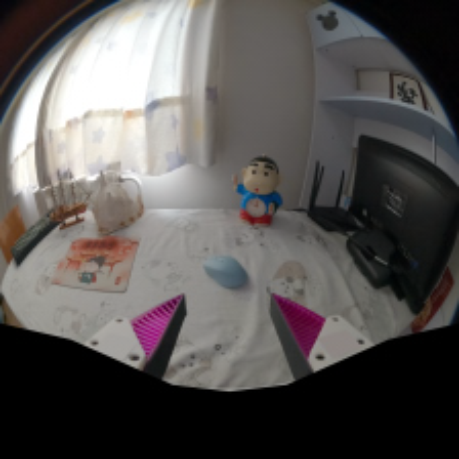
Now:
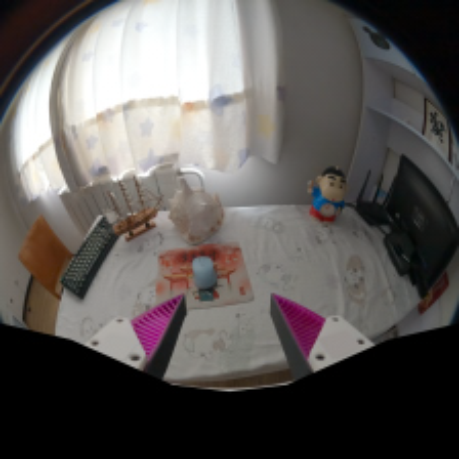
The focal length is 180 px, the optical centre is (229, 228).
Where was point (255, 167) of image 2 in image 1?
[192, 174]
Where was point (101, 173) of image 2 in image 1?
[65, 176]
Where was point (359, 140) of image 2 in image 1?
[313, 140]
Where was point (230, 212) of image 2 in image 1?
[150, 212]
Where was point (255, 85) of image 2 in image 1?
[192, 91]
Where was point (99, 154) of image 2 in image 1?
[64, 158]
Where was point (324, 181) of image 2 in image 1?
[248, 171]
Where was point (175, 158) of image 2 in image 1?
[119, 166]
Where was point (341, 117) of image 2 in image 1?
[288, 117]
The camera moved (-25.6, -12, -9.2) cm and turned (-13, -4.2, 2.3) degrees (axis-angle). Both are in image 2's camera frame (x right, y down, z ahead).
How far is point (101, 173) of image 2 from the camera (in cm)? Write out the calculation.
Same point in image 1: (65, 176)
Lens distortion: too large to triangulate
Depth by eye ~ 73.1 cm
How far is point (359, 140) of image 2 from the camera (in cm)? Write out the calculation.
Same point in image 1: (313, 140)
Lens distortion: too large to triangulate
Depth by eye ~ 65.8 cm
